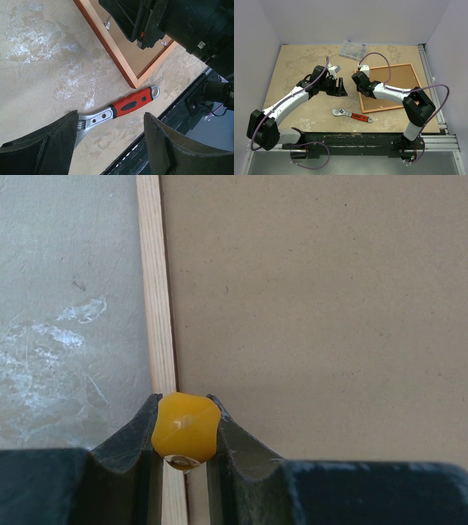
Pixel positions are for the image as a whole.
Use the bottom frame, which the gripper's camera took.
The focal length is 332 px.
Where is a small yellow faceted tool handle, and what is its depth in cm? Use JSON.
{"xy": [185, 425], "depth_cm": 9.8}
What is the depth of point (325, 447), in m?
0.195
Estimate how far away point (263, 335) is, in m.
0.203
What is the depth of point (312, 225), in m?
0.205
